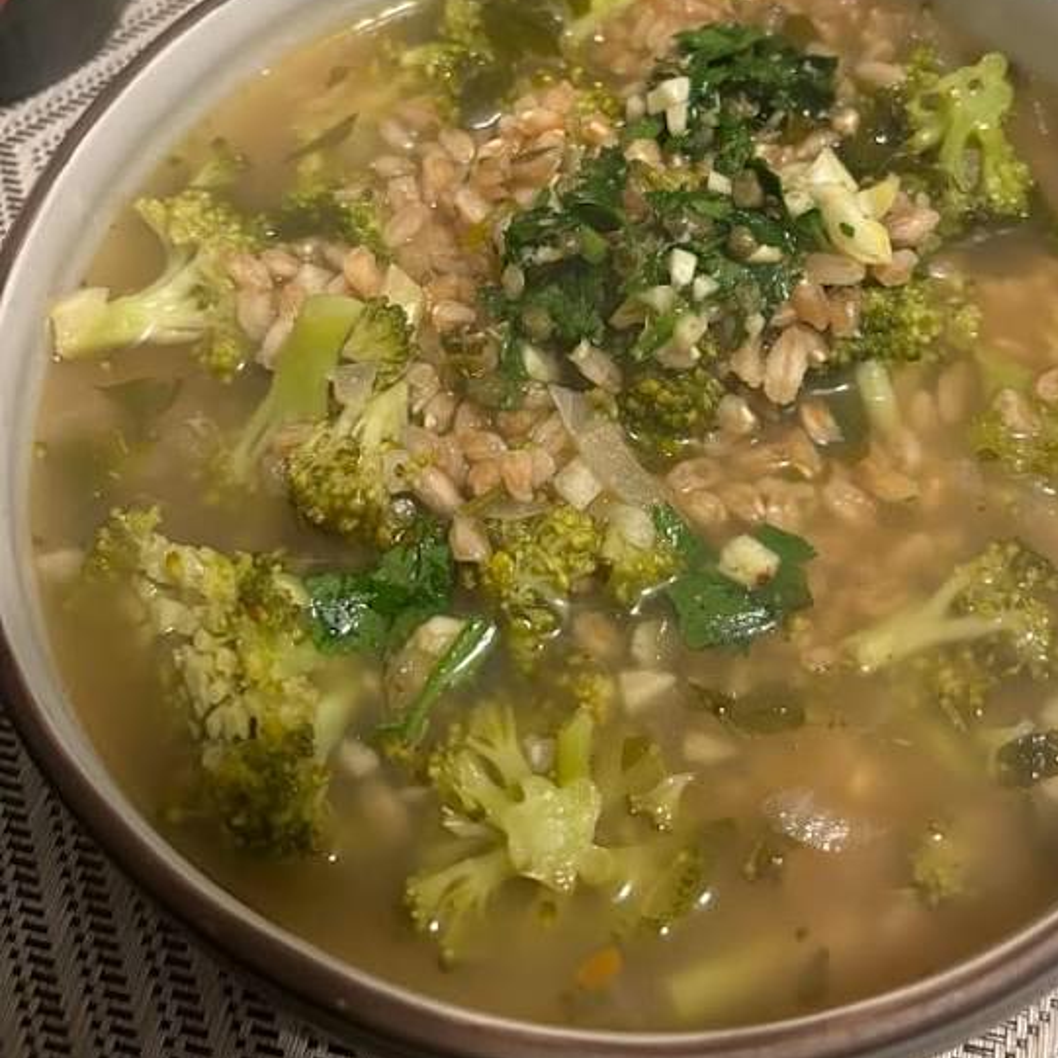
What would a ruler say the broccoli floret located at (231, 677) is, lengthwise?
Options: 2 cm | 1 cm | 3 cm | 5 cm

5 cm

The chopped onion located at (605, 450): how long? A rough figure will do.

2 cm

Is the breadth of the broccoli stem located at (298, 376) smaller than 2 cm?
Options: No | Yes

Yes

how far away is the green herb leaf located at (736, 603) from the camera in this shot
Options: 31 cm | 53 cm

31 cm

